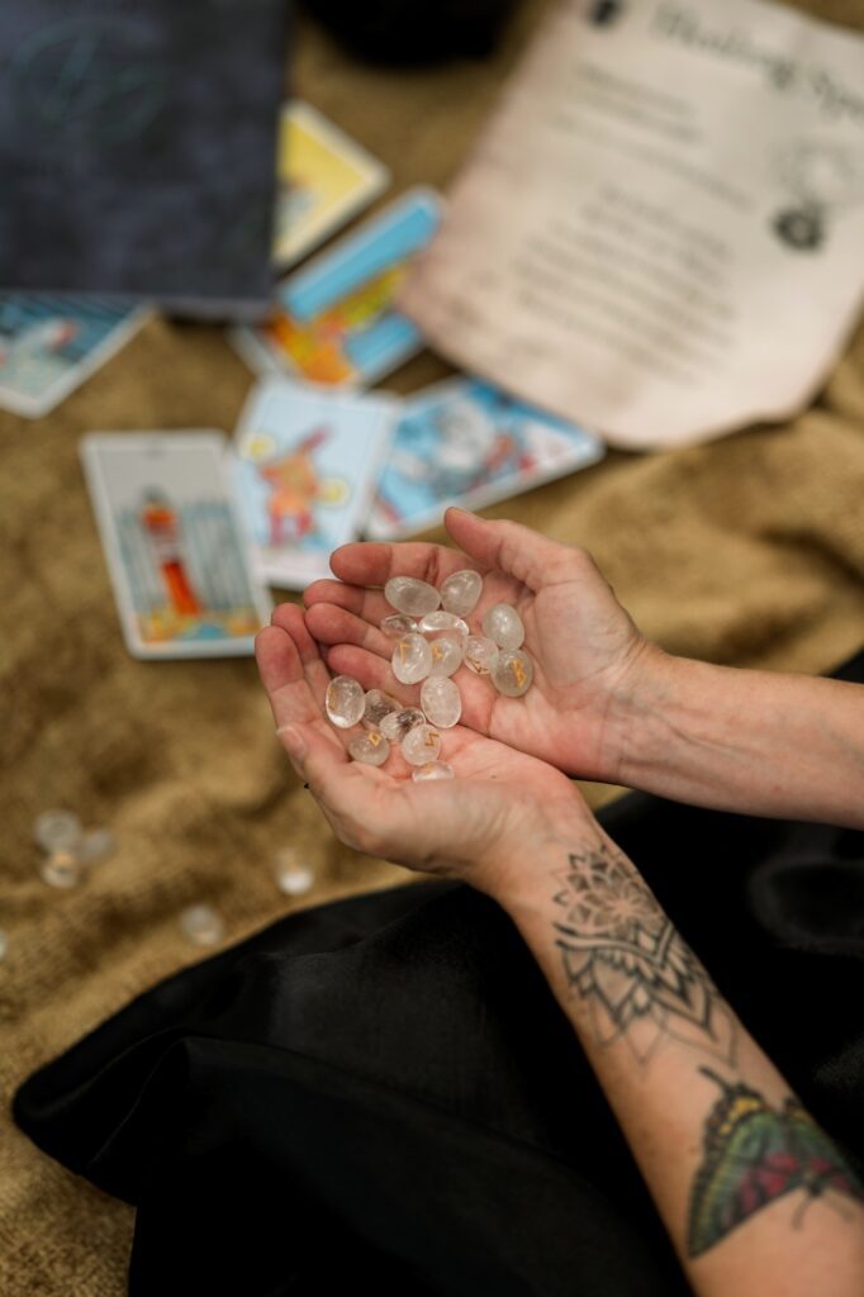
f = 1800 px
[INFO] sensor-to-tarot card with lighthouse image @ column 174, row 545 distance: 85 cm
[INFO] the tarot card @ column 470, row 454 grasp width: 6 cm
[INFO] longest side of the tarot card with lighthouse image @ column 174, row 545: 11 cm
